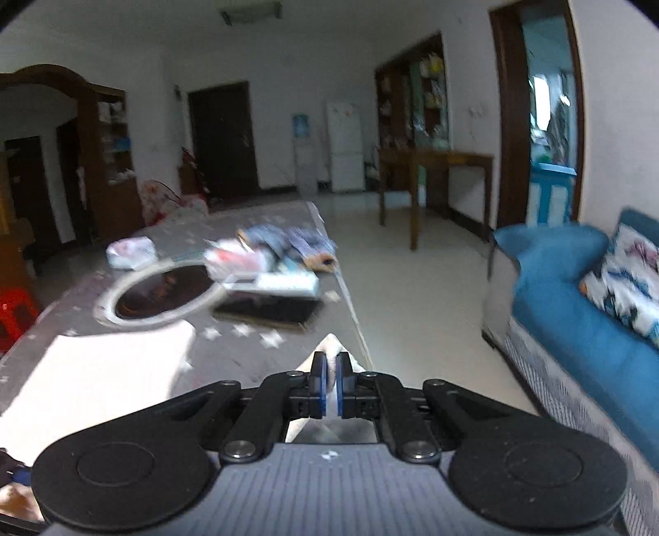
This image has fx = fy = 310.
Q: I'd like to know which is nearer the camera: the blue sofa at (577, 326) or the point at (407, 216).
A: The blue sofa at (577, 326) is in front.
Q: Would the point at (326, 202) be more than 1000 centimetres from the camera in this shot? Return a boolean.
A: False
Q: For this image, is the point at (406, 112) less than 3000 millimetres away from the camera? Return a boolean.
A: False
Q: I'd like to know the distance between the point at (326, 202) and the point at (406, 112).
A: Approximately 1870 millimetres.
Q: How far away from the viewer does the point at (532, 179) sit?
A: Maybe 2250 millimetres.
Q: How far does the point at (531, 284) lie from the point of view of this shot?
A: About 992 millimetres.
